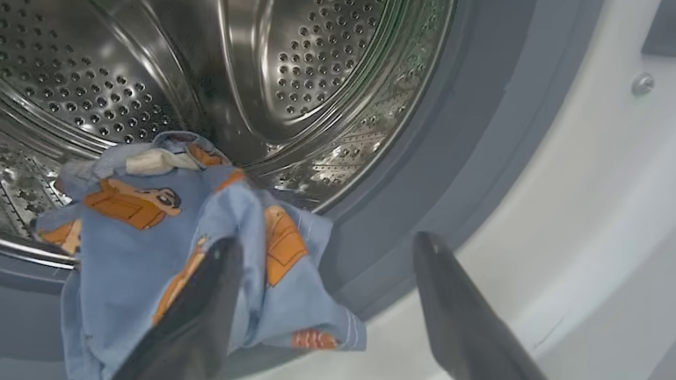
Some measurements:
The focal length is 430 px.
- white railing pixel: can't see any white railing
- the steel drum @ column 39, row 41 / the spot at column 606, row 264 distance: 19.2 inches
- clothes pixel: column 138, row 234
